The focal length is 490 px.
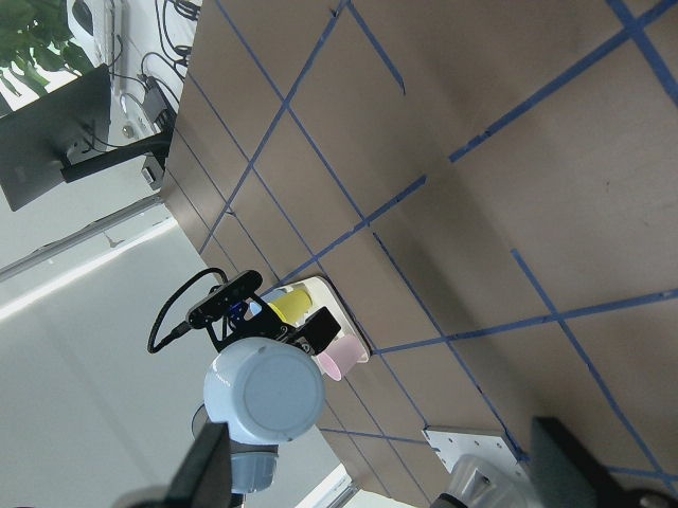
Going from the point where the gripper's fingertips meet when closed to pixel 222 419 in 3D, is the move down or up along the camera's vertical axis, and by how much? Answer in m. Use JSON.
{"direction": "down", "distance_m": 0.046}

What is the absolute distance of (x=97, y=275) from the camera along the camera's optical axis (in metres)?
2.48

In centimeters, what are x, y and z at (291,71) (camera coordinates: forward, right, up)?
(76.3, -8.3, 28.0)

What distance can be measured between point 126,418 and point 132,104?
1.56 meters

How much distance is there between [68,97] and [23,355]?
1656 mm

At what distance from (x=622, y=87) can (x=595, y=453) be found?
0.52 meters

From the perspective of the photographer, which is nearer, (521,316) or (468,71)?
(468,71)

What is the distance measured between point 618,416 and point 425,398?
41.6 centimetres

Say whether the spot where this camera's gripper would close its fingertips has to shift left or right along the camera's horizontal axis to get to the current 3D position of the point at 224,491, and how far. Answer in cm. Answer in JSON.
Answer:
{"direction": "left", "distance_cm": 4.5}

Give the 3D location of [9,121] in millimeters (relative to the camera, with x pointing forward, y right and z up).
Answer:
(1067, -737, 285)

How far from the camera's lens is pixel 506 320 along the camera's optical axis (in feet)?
2.25

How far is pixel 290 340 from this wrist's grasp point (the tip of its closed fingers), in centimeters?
25.4

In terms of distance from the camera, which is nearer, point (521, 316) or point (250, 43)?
point (521, 316)

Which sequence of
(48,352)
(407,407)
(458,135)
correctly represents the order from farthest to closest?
(48,352) → (407,407) → (458,135)

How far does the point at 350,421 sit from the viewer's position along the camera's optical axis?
4.543ft

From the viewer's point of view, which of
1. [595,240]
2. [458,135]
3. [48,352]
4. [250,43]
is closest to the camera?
[595,240]

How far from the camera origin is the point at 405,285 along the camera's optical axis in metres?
0.83

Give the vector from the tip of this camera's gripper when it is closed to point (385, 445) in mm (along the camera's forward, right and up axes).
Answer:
(1115, 93, -446)

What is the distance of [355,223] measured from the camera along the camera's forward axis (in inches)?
33.42

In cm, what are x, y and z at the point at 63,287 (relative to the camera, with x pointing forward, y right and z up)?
(241.0, -139.1, -18.0)

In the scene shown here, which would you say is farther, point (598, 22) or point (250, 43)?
point (250, 43)

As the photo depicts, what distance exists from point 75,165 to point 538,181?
4.032 feet

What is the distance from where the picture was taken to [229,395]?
0.29 metres

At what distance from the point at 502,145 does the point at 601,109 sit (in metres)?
0.12

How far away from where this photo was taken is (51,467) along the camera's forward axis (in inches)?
86.97

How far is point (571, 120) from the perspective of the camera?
47.5 cm

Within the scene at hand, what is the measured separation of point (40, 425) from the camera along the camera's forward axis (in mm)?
2232
